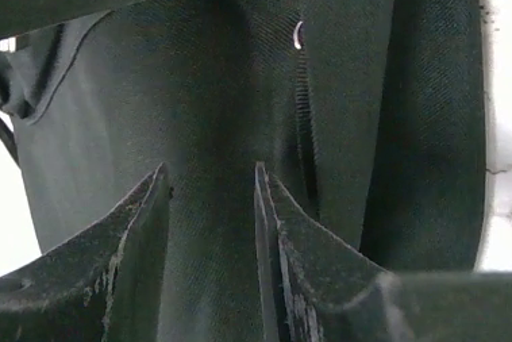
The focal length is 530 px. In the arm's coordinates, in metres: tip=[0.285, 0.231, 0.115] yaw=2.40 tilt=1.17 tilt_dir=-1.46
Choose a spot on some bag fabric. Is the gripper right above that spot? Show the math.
Bag fabric: at (195, 81)
Going straight down, the gripper lands at: (309, 162)
Offset right in the picture ≈ -0.027 m
Offset up in the picture ≈ 0.025 m
Picture right, in the arm's axes = (cos(yaw), sin(yaw)) = (cos(2.40), sin(2.40)) = (-0.737, 0.675)
Picture up, in the arm's axes = (-sin(yaw), cos(yaw)) = (-0.675, -0.737)
Move = offset right * picture right + offset up * picture up = -0.027 * (-0.737, 0.675) + 0.025 * (-0.675, -0.737) = (0.003, -0.037) m
Target = tip + move = (0.285, 0.231) + (0.003, -0.037) = (0.288, 0.194) m
Length of the move = sqrt(0.003^2 + (-0.037)^2) = 0.037 m
Lined up (within 0.02 m)? 0.037 >= 0.02, so no
